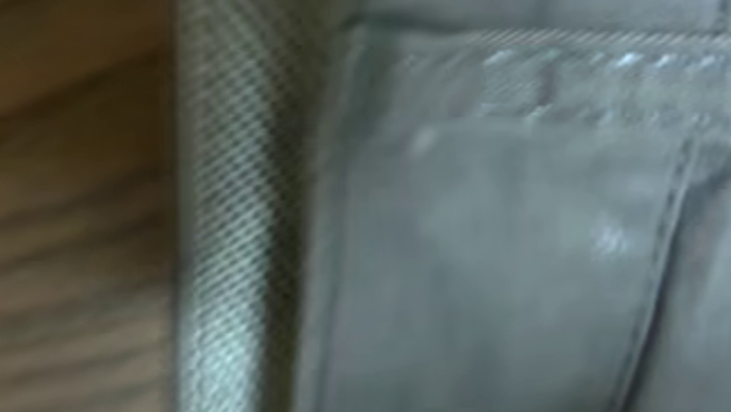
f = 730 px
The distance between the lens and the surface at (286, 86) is 0.098 m.
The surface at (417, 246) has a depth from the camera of 0.106 m.
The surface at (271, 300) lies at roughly 0.106 m from the camera.
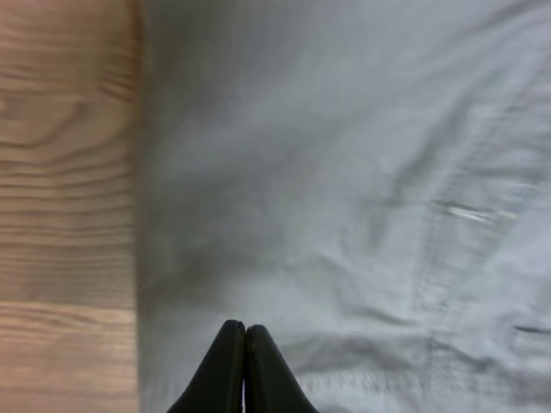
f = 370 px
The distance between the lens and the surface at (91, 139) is 0.186 m.
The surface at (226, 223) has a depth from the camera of 0.211 m.
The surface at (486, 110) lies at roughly 0.200 m from the camera.
